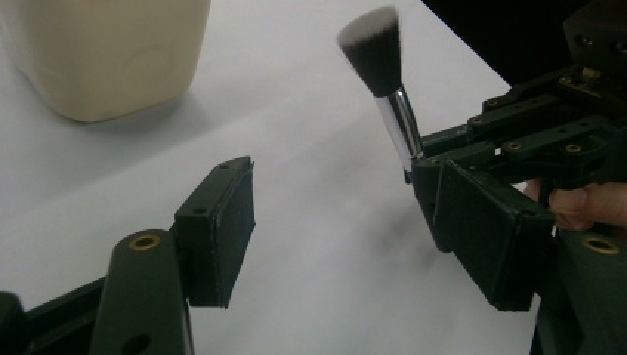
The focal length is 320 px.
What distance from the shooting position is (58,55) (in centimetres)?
13.4

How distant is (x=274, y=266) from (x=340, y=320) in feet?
0.166

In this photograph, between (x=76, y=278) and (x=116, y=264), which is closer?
(x=116, y=264)

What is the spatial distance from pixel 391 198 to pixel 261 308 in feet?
0.436

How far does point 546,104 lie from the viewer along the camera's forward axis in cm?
17.5

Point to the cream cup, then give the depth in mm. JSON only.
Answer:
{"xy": [104, 52], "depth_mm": 140}

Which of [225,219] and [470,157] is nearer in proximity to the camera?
[225,219]

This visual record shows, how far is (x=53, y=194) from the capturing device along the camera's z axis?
15.5 cm

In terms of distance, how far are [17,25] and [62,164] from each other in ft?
0.211

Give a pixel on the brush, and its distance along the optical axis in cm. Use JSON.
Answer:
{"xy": [385, 82], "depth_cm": 13.7}

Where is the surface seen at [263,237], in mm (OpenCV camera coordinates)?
(-30, 36, 192)

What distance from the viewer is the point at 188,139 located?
0.201 meters

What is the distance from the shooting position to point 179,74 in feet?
0.609

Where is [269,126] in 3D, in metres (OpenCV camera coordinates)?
(-0.032, -0.038, 0.236)

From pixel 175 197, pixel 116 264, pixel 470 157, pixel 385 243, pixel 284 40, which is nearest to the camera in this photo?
pixel 116 264

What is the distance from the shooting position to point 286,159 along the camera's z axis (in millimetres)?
228

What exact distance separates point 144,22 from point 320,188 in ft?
0.461

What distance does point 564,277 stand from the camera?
6.2 cm

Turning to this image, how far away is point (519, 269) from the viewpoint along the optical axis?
0.071 m
